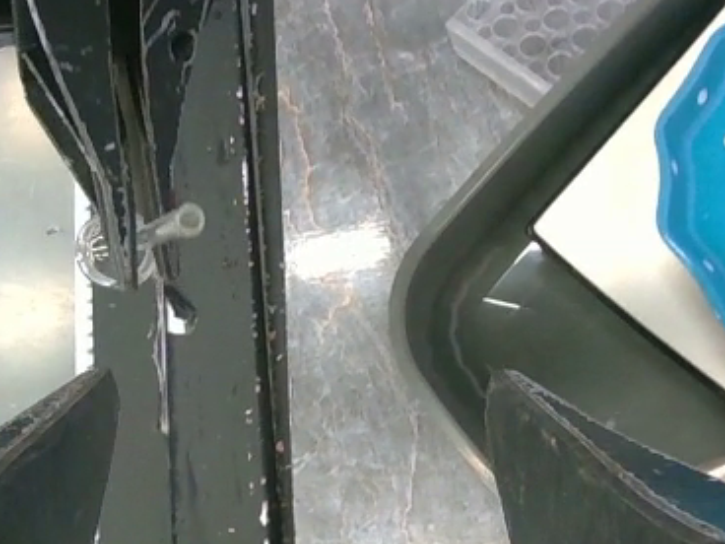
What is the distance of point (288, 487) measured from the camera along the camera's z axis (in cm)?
44.2

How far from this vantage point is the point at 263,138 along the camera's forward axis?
1.613 feet

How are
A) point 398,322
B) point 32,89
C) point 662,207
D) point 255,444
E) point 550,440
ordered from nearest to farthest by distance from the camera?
point 550,440, point 32,89, point 662,207, point 398,322, point 255,444

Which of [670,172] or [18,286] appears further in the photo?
[18,286]

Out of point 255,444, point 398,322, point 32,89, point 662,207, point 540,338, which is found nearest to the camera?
point 32,89

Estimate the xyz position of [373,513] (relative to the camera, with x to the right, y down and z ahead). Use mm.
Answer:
(6, 133, 423)

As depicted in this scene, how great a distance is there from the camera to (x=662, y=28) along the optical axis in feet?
1.281

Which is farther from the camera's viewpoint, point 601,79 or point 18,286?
point 18,286

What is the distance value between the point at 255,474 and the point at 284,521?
0.032 meters

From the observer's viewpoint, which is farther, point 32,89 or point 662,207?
point 662,207

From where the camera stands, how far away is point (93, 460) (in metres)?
0.132

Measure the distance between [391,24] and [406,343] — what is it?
0.712 ft

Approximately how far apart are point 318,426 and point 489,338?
0.110 m

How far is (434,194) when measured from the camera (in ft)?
1.483

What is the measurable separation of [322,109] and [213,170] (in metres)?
0.080

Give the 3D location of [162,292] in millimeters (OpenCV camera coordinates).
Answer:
(-127, 13, 481)

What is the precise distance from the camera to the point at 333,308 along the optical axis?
17.87 inches

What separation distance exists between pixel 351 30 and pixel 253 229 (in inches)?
5.52

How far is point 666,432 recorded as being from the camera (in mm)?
391

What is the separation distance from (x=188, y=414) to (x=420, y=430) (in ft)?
0.467

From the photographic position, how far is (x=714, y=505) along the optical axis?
0.281 ft

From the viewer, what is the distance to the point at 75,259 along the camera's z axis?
1.661ft

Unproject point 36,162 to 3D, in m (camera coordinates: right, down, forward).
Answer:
(-0.231, -0.077, 0.531)
